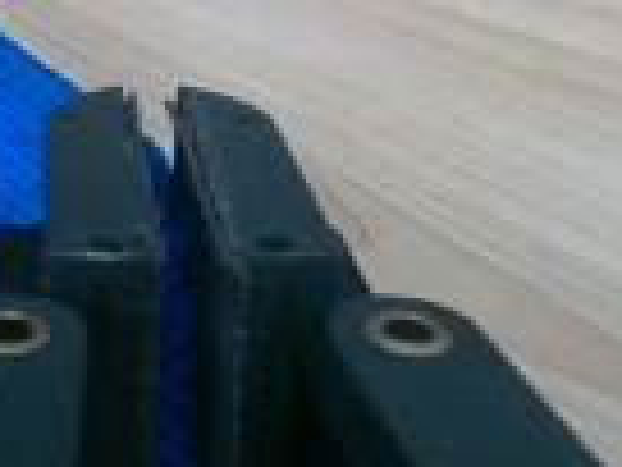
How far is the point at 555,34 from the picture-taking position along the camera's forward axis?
0.243 m

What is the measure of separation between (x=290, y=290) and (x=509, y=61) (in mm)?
172

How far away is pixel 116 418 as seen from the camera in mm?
78

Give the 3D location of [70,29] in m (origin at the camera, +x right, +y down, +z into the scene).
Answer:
(-0.058, -0.049, 0.235)

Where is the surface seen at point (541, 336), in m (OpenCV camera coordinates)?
(0.041, 0.018, 0.203)

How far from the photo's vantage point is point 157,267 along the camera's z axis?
3.00 inches

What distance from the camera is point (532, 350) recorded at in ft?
0.661

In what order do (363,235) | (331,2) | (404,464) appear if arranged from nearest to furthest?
(404,464) → (363,235) → (331,2)

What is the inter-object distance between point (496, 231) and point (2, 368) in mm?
161

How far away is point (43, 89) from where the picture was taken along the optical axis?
11.7 cm

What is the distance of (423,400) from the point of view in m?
0.066

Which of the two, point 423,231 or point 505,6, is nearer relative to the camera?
point 423,231

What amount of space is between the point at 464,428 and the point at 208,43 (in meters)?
0.183

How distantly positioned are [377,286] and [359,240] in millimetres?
11

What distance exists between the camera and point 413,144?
22.4 cm

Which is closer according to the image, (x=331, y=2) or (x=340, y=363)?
(x=340, y=363)

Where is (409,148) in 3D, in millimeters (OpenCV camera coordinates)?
(20, -18, 223)

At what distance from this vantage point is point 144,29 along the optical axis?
0.775 feet

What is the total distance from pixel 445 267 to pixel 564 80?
0.187 ft

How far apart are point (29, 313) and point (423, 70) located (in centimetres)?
17.6

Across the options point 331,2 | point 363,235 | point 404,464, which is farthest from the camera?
point 331,2

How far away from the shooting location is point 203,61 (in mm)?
233
